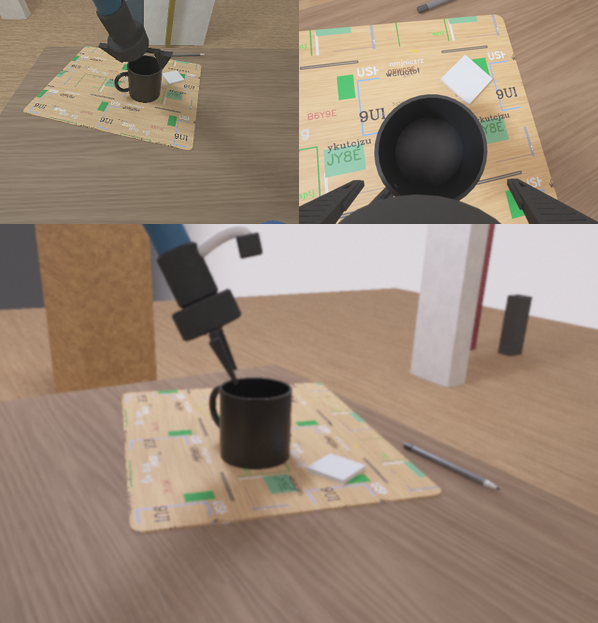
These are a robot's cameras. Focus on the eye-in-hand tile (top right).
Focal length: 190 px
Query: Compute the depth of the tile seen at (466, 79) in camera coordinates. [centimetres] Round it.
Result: 25 cm
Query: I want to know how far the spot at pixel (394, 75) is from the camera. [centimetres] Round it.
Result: 24 cm
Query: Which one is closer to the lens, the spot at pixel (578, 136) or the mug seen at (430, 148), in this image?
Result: The mug seen at (430, 148)
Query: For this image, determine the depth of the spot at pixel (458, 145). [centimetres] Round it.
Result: 23 cm
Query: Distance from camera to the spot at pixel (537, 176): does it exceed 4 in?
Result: Yes
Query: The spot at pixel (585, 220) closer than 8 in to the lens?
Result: Yes
